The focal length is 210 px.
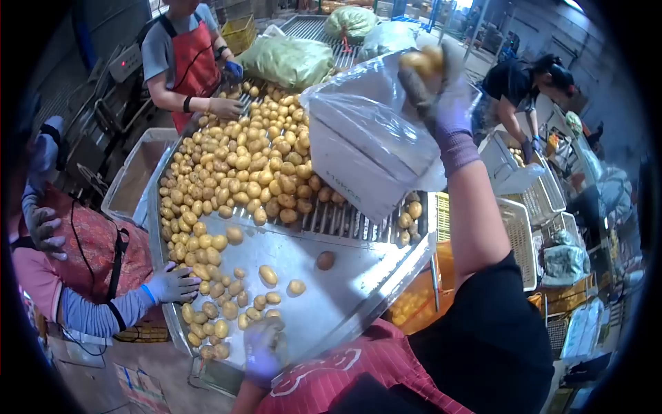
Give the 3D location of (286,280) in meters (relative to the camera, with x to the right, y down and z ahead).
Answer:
(-0.122, 0.214, 0.540)

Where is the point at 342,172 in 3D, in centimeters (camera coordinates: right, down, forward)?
(2.6, -6.6, 47.5)

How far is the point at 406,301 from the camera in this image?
0.964m

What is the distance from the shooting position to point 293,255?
0.565 meters

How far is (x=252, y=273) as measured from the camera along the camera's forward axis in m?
0.538

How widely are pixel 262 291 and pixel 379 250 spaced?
0.343 m

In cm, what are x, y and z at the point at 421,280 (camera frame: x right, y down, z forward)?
(50.7, 44.2, 106.1)

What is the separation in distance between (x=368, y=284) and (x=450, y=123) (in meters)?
0.458

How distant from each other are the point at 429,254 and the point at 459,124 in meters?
0.424

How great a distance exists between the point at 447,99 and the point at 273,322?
479 millimetres

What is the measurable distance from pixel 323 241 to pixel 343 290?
14.7 centimetres

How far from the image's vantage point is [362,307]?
46.8 cm

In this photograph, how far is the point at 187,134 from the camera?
76.7 centimetres

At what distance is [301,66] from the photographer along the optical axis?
726mm

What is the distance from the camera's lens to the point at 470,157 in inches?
8.46

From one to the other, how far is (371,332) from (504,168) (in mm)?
1058

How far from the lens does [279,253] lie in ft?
1.858

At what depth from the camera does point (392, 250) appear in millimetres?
582
